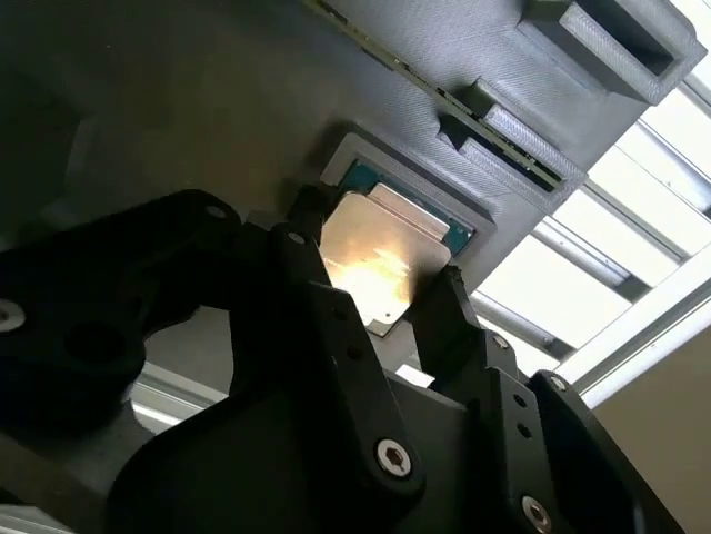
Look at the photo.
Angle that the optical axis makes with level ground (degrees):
57
